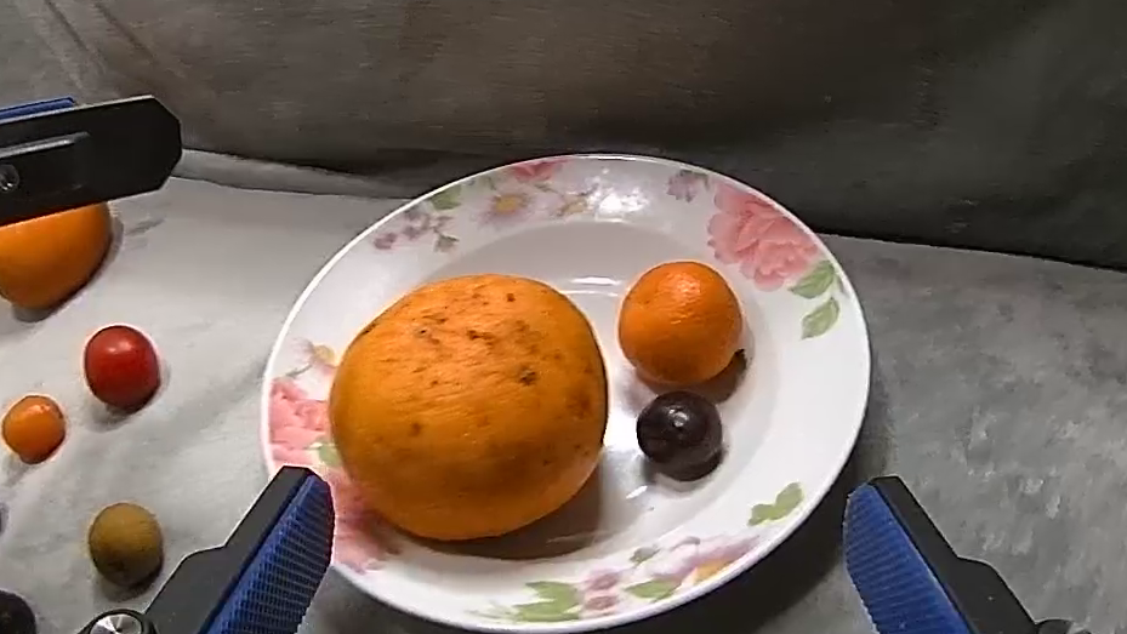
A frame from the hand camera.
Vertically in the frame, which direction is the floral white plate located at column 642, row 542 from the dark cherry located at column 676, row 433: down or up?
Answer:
down
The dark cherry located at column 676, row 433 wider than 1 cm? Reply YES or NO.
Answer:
YES
